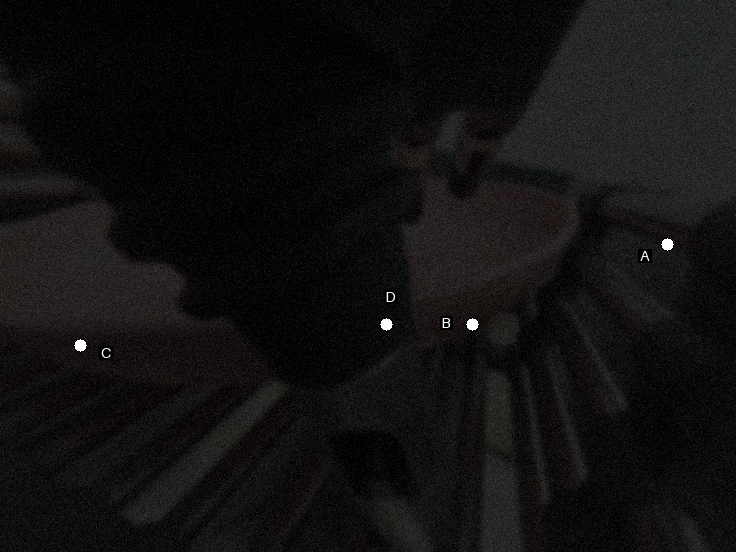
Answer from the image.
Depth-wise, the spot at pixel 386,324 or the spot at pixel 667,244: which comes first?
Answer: The spot at pixel 386,324
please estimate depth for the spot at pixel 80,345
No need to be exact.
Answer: 8cm
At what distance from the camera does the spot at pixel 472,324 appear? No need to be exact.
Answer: 10cm
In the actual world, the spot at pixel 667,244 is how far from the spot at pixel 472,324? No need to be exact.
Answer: 5cm
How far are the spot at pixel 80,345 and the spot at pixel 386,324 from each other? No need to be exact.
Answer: 8cm
